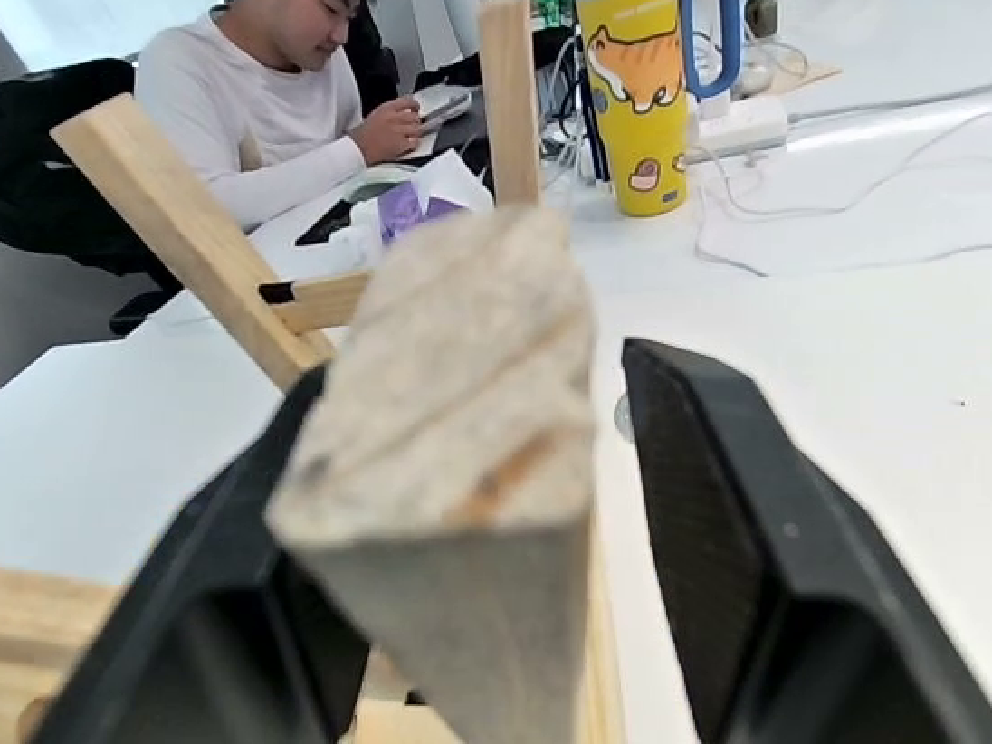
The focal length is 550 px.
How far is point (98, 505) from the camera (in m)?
0.421
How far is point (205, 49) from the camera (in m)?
0.858
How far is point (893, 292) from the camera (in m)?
0.360
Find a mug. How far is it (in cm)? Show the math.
Location: (641, 76)
Edge pixels: (593, 94), (739, 69)
Size in the image = √((739 - 593)² + (94 - 69)²) = 148 px
True size ≈ 13.4 cm
Distance from the camera = focal length · true size / size in the image = 550 · 13.4 / 148 = 49.8 cm
